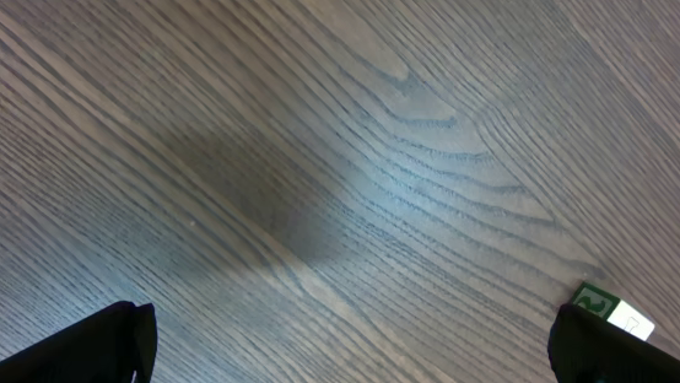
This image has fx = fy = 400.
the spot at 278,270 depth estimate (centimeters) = 23.3
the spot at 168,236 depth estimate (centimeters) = 22.0
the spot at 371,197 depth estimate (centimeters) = 23.6
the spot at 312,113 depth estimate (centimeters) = 22.3
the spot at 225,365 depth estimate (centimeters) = 23.6
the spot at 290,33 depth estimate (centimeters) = 21.6
